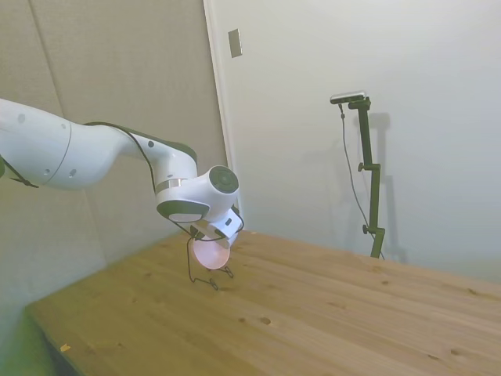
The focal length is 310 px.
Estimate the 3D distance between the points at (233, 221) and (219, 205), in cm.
12.1
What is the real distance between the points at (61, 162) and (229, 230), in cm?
40.9
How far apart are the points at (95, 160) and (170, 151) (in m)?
0.202
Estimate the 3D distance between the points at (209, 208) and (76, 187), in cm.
26.4
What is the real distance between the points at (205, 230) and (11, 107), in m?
0.507
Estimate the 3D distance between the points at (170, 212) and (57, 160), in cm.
24.0
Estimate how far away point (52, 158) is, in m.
0.438
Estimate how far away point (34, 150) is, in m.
0.421
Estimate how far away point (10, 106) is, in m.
0.413
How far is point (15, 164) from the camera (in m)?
0.415
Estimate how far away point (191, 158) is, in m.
0.698
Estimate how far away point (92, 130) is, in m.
0.507
